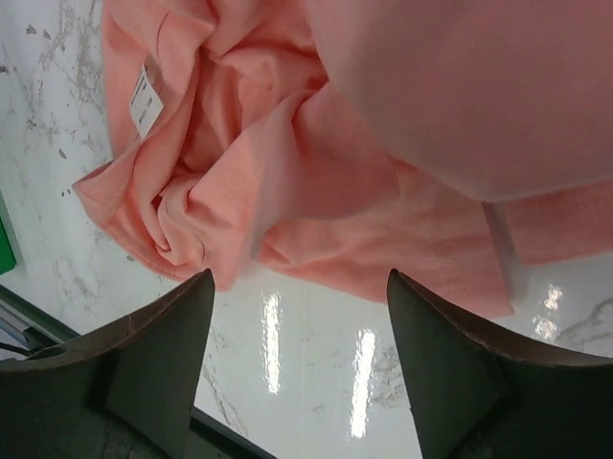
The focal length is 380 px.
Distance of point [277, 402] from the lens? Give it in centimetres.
around 27.2 cm
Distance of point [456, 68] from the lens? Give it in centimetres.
around 8.5 cm
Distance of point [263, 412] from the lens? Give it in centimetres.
around 28.6 cm
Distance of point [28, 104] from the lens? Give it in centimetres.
around 31.1 cm
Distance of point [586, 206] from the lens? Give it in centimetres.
around 13.3 cm
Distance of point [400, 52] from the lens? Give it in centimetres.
around 8.6 cm
